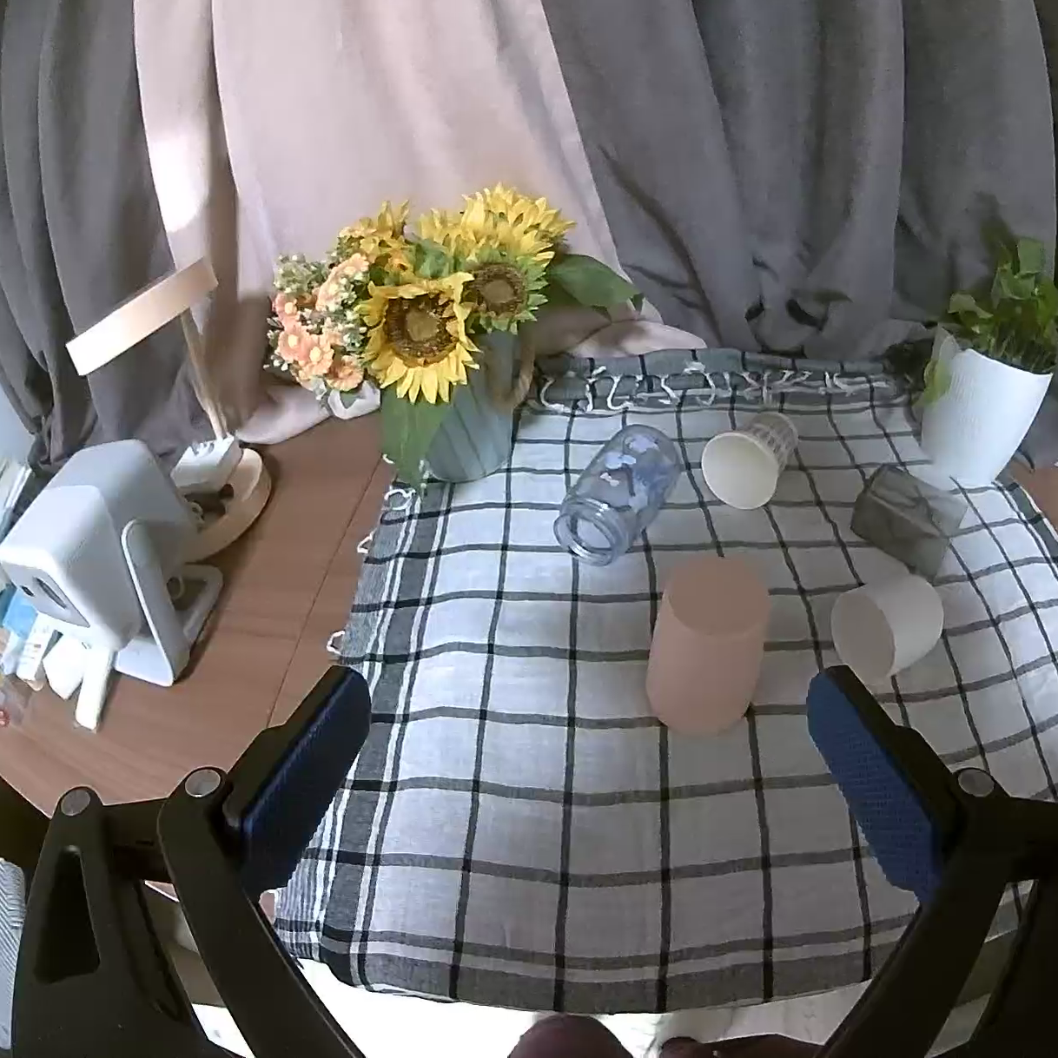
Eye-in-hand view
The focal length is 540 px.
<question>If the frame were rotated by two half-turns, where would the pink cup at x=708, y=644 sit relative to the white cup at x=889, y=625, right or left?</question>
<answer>left</answer>
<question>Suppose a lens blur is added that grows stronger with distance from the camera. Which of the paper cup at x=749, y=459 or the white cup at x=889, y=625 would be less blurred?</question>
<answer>the white cup</answer>
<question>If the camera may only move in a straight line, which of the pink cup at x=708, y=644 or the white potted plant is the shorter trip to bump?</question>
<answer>the pink cup</answer>
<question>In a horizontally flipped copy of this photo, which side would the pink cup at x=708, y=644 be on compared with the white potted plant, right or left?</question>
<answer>right</answer>
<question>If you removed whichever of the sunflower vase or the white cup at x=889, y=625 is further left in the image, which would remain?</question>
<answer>the white cup</answer>
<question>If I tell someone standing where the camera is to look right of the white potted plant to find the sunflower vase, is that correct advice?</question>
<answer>no</answer>
